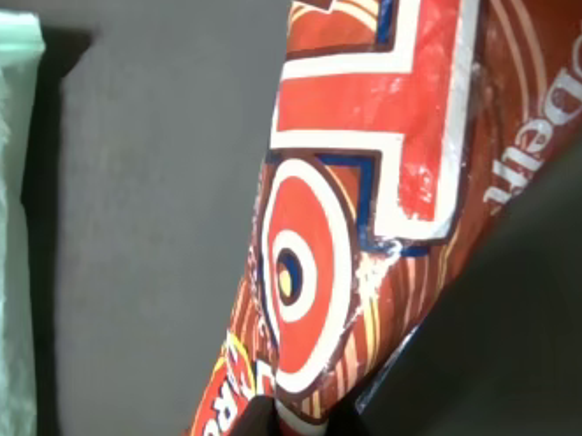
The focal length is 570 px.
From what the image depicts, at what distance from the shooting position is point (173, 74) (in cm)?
15.6

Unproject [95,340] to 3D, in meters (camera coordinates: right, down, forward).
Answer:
(-0.056, 0.035, 0.164)

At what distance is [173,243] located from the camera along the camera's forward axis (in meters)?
0.162

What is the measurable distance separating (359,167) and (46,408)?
13.9 cm

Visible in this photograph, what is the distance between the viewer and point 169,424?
6.66 inches

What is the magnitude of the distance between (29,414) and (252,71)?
4.46 inches

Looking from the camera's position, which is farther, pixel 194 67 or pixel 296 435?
pixel 194 67

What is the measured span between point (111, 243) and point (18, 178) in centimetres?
3.0

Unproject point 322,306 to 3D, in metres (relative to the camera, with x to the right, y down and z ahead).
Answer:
(0.004, 0.011, 0.071)

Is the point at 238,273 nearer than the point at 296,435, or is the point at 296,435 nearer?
the point at 296,435

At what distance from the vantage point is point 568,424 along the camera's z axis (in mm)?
177

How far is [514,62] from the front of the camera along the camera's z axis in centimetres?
6.7

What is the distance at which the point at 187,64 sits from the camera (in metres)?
0.156

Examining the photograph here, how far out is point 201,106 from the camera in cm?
15.7

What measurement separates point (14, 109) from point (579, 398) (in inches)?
7.18

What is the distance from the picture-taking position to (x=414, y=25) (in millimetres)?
69

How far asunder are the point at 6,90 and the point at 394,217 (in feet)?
0.373

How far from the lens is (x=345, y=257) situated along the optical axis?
70mm

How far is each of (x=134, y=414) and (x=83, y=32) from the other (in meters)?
0.109

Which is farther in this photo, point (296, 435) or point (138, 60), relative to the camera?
point (138, 60)

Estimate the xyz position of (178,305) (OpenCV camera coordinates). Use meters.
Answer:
(-0.033, 0.025, 0.165)
